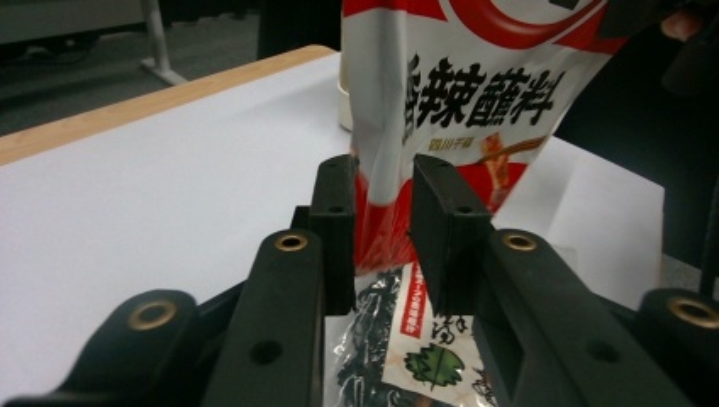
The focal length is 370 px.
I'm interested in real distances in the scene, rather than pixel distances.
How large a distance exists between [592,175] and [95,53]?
7.280 feet

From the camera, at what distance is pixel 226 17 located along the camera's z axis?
2.446 m

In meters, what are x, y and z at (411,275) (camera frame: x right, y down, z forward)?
(0.038, 0.052, 0.268)

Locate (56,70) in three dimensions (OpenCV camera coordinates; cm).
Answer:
(-136.5, -60.4, 164.8)

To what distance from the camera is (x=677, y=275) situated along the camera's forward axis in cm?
136.4

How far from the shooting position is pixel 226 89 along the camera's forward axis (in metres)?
0.477

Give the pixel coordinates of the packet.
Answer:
(475, 94)

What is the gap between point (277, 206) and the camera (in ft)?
1.085

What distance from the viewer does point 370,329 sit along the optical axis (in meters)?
0.231

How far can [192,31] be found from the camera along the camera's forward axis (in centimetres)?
218.9

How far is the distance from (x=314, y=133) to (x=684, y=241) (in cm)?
119.0

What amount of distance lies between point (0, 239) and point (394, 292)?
0.281m

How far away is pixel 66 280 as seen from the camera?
0.806 ft

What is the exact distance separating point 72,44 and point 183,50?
49.4cm

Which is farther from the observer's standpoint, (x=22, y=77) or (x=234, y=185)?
(x=22, y=77)

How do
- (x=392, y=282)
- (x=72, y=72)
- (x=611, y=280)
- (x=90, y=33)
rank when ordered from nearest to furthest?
(x=392, y=282), (x=611, y=280), (x=72, y=72), (x=90, y=33)

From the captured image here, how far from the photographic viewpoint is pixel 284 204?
0.333 metres

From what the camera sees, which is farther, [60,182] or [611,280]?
[611,280]
